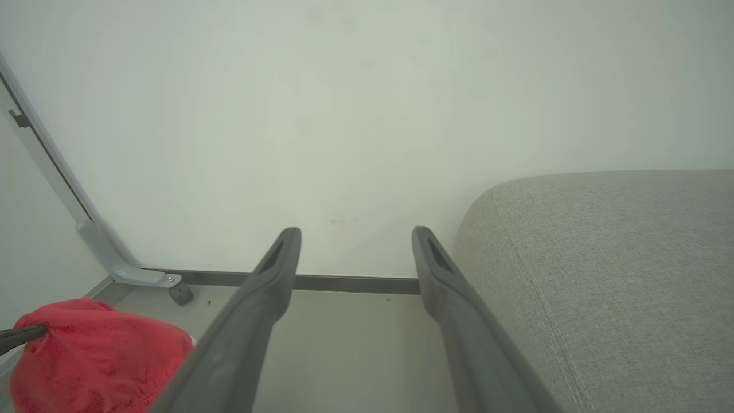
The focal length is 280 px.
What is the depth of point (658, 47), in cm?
34.9
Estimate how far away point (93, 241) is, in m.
0.683
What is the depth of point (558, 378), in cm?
19.5
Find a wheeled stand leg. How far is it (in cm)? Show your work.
Position in the image: (126, 274)
Endpoints: (82, 238), (187, 302)
Apparent size = √((187 - 82)² + (302 - 238)²) = 123 px
Real size ≈ 30.6 cm
Distance = focal length × real size / apparent size = 280 × 30.6 / 123 = 69.7 cm
